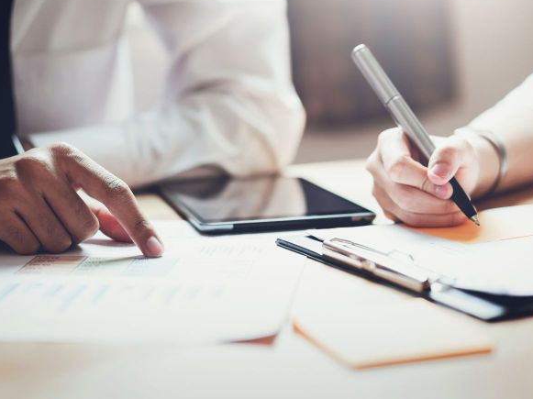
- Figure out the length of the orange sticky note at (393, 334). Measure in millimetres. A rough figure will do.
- 91 mm
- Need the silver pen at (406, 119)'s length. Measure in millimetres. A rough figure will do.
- 145 mm
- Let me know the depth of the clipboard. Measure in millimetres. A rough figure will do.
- 522 mm
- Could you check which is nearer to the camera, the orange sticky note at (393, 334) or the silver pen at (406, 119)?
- the orange sticky note
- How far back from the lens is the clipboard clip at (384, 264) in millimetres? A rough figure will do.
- 545 mm
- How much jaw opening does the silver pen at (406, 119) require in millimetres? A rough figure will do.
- 12 mm
